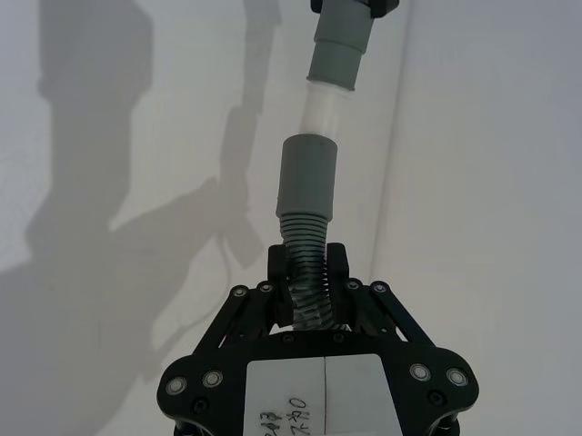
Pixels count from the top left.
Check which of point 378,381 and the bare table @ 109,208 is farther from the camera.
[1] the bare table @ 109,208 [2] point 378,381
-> 1
